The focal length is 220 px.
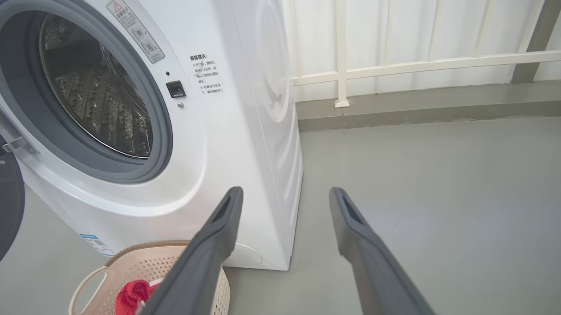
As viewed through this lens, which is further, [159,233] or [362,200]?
[362,200]

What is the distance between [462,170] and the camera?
0.674 m

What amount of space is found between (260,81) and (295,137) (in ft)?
1.034

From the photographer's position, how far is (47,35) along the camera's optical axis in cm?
36.2

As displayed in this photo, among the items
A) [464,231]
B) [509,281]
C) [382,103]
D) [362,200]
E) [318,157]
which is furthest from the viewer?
[382,103]

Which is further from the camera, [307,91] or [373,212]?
[307,91]

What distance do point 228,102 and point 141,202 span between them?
32.4 centimetres

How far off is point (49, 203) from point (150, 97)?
1.483 ft

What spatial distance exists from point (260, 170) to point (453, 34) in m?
1.035

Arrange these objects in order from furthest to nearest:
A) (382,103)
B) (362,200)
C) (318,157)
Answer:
1. (382,103)
2. (318,157)
3. (362,200)

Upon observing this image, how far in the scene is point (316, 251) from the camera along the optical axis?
20.99 inches

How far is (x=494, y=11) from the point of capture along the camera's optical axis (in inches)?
30.80

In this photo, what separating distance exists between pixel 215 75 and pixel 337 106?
2.692 feet

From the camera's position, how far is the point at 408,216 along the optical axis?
0.570 m

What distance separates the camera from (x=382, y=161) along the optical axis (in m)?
0.776

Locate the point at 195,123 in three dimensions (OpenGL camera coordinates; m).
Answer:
(-0.122, 0.049, -0.314)

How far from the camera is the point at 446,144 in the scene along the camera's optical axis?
793mm

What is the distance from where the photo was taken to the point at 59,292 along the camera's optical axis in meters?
0.550

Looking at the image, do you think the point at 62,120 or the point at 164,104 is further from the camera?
the point at 62,120

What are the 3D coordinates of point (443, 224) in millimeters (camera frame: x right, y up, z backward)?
(406, -168, -532)

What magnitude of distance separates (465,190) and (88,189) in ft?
3.108

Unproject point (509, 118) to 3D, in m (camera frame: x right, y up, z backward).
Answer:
(0.941, 0.161, -0.854)

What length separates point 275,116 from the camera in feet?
1.398
